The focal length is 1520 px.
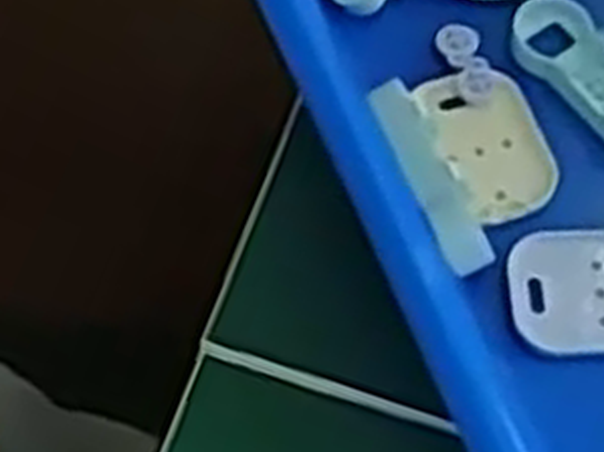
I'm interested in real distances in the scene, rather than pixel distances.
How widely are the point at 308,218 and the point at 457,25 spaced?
69 millimetres

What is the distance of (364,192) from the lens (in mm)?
337

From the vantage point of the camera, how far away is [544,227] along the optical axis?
0.353 m

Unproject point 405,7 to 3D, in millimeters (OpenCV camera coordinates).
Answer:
(26, -55, 382)

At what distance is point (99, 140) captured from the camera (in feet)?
2.395

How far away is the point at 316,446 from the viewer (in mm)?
336

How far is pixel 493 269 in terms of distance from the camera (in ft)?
1.139

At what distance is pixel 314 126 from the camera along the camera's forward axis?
1.132 ft

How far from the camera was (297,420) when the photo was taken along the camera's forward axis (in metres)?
0.339

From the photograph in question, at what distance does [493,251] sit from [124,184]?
40.8cm

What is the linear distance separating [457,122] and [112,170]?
0.391 metres

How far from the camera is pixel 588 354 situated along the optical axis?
342 mm

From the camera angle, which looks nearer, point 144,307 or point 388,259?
point 388,259

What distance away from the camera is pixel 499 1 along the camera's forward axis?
0.382 m

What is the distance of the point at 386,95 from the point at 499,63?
3.5 cm

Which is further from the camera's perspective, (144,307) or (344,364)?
(144,307)

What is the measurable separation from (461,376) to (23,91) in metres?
0.457

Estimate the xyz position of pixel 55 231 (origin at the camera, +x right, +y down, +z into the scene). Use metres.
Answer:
(-0.123, 0.002, 0.755)

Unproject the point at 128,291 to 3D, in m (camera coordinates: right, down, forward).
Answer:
(-0.086, 0.032, 0.753)
